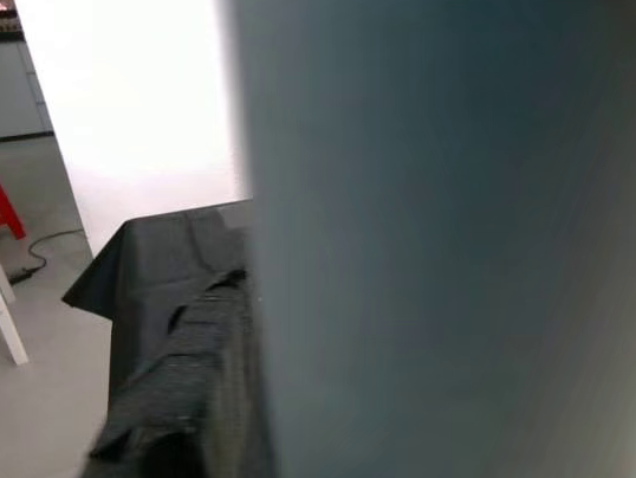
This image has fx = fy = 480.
Find the distance between point <258, 2> and the camera.
5.2 cm
Quick one: depth of point <298, 139>?
5.5 cm
What is the depth value of point <420, 181>?
4.8 cm
Which is closer: point <356, 155>, point <194, 322>?
Point <356, 155>
